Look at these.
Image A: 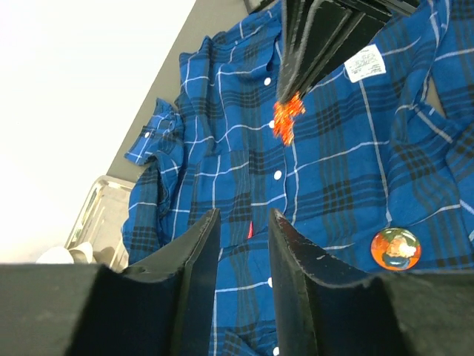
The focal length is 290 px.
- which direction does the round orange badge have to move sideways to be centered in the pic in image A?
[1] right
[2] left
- 2
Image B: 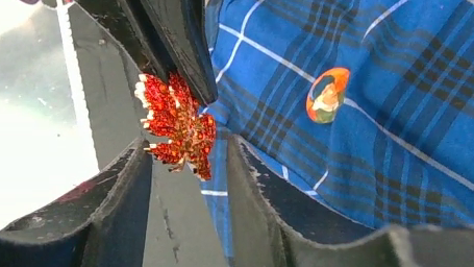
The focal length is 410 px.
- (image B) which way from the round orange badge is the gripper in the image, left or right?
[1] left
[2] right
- 1
